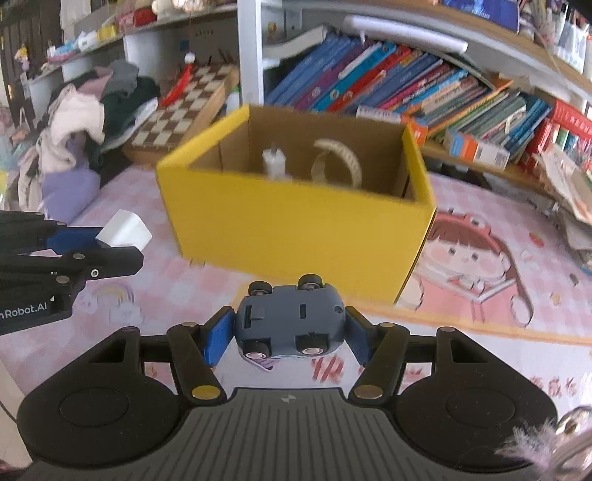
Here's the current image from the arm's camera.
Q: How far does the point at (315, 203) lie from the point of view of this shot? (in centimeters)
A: roughly 20.3 cm
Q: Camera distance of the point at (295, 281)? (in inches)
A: roughly 10.8 in
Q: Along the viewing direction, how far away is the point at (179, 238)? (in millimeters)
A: roughly 286 mm
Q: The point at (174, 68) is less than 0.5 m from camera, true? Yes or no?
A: no
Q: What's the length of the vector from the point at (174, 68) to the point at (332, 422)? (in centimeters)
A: roughly 97.4 cm
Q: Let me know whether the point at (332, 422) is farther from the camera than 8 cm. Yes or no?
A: no
